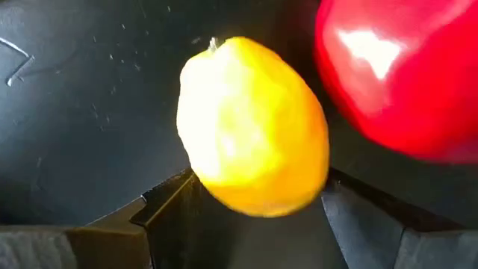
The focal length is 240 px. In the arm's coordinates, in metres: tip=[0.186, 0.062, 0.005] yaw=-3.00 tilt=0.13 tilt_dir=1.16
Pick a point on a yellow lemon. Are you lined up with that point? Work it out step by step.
Yellow lemon: at (251, 122)
Where the gripper would land: (262, 178)
Error right in the picture ≈ -0.005 m
Error up in the picture ≈ 0.037 m
Picture right, in the arm's axes = (cos(yaw), sin(yaw)) = (cos(-3.00), sin(-3.00)) = (-0.990, -0.141)
Picture up, in the arm's axes = (-sin(yaw), cos(yaw)) = (0.141, -0.990)
Move = error right * picture right + error up * picture up = -0.005 * (-0.990, -0.141) + 0.037 * (0.141, -0.990) = (0.010, -0.036) m
Goal = tip + move = (0.186, 0.062) + (0.010, -0.036) = (0.196, 0.026) m
Length of the move = sqrt(0.010^2 + (-0.036)^2) = 0.037 m
Lined up (within 0.02 m)? 0.037 >= 0.02, so no
